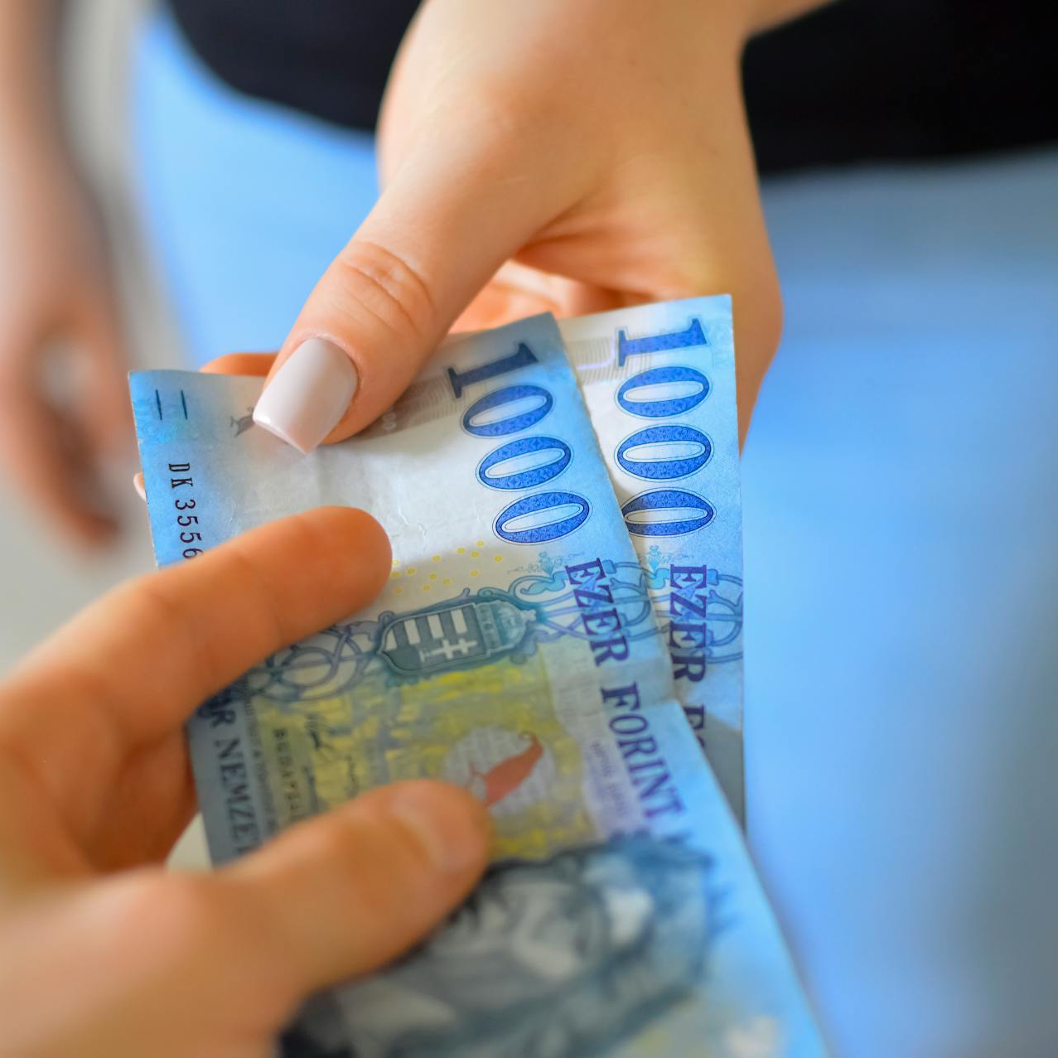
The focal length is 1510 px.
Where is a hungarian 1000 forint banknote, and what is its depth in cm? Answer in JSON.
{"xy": [489, 718], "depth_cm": 22.9}
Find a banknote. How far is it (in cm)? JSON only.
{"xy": [678, 495], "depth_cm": 24.8}
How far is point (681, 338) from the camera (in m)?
0.25
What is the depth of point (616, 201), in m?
0.25
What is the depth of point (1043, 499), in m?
0.32
